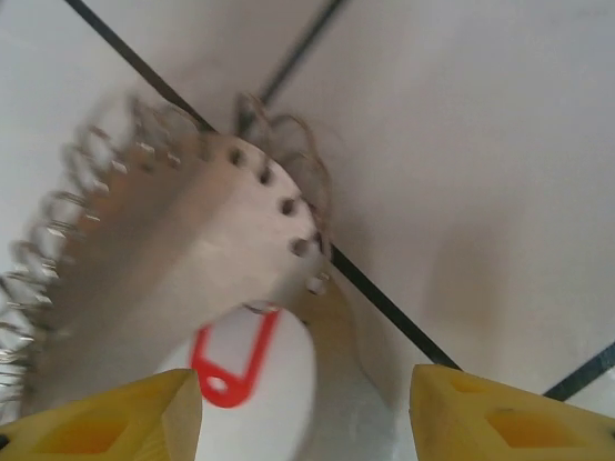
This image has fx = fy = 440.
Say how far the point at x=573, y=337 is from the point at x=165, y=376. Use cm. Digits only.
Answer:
8.8
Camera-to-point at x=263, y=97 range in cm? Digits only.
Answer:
11.5
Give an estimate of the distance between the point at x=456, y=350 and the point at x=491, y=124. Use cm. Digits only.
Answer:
5.3
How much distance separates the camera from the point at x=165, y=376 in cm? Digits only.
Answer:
8.4
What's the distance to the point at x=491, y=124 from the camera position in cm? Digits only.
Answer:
9.8
